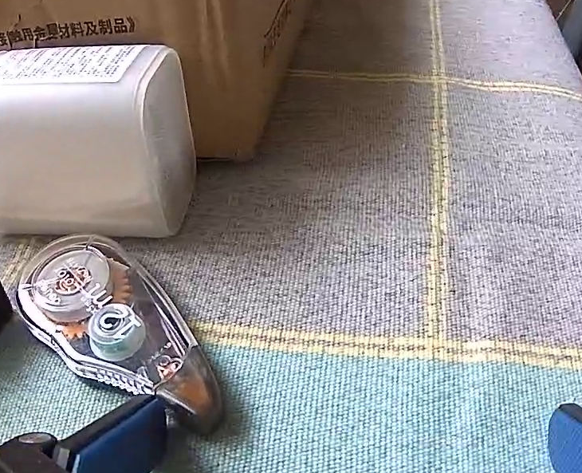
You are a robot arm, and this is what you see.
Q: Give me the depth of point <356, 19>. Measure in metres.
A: Maybe 0.327 metres.
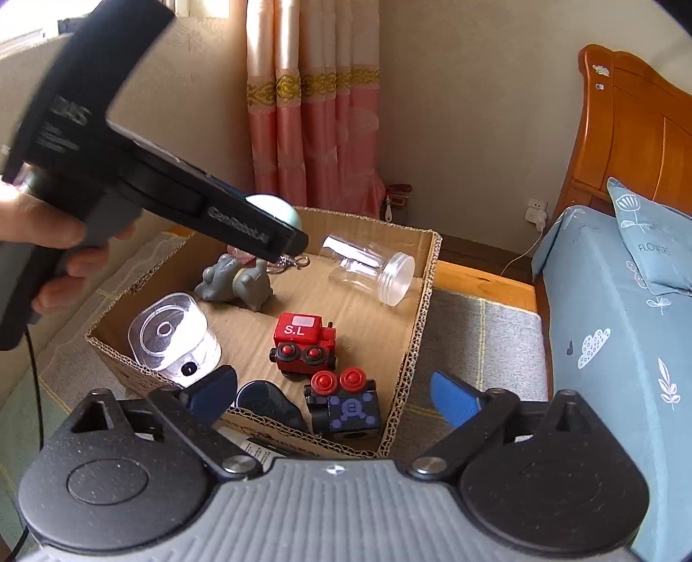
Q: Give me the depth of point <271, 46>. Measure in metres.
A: Maybe 0.456 metres.
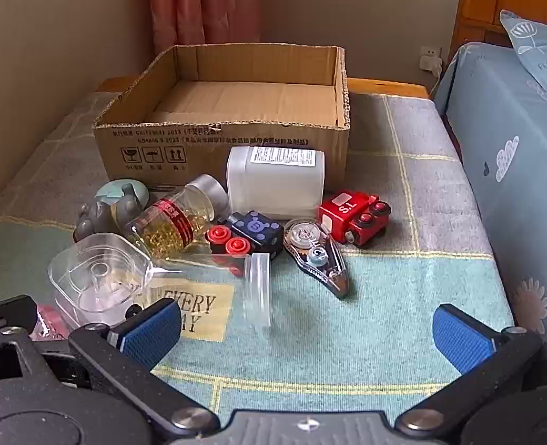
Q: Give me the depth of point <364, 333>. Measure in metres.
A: Maybe 0.280 metres.
